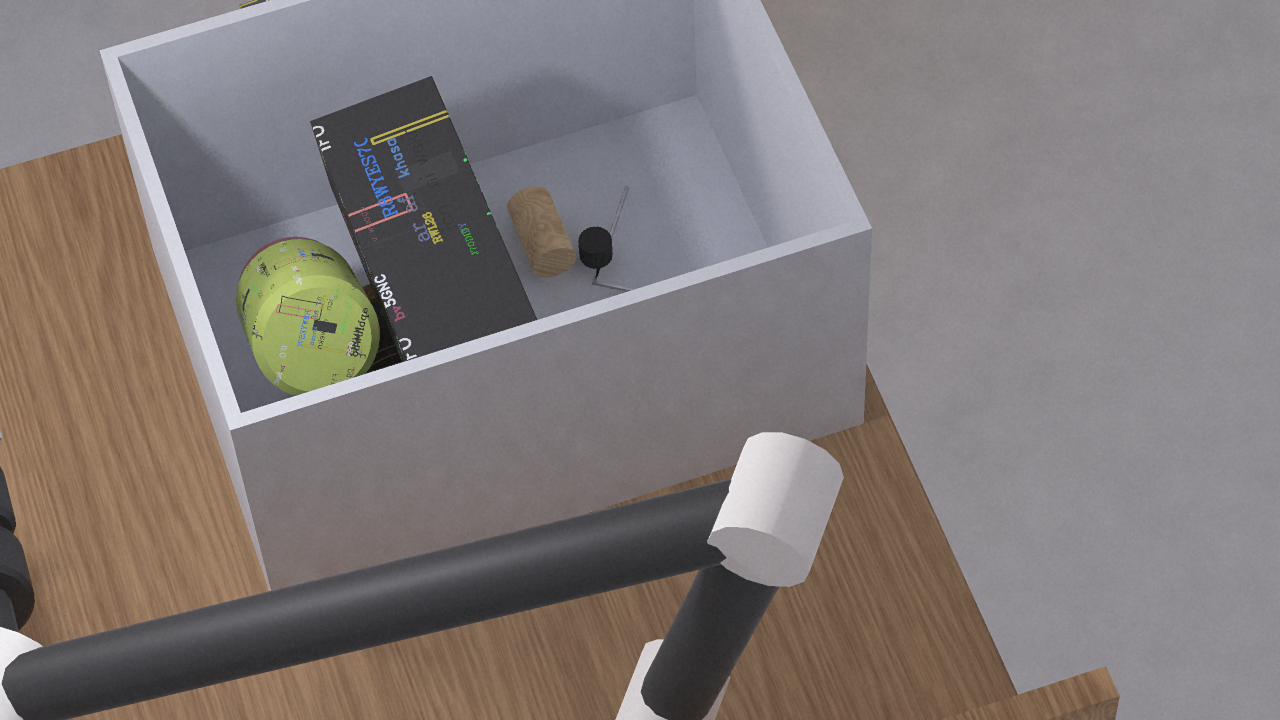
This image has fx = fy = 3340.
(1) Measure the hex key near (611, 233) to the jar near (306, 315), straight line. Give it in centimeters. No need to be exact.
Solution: It's about 32 centimetres.
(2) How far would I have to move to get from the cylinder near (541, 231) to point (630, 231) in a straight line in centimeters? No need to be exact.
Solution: Straight line: 7 centimetres.
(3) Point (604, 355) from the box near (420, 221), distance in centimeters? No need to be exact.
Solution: 15 centimetres or so.
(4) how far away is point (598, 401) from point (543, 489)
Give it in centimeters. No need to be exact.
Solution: Best guess: 9 centimetres.
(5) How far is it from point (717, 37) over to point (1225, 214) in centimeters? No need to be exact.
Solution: Around 102 centimetres, point to point.
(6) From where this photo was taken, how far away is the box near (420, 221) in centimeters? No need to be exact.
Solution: 205 centimetres.
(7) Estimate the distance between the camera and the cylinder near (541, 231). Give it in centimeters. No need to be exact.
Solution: The depth is 224 centimetres.
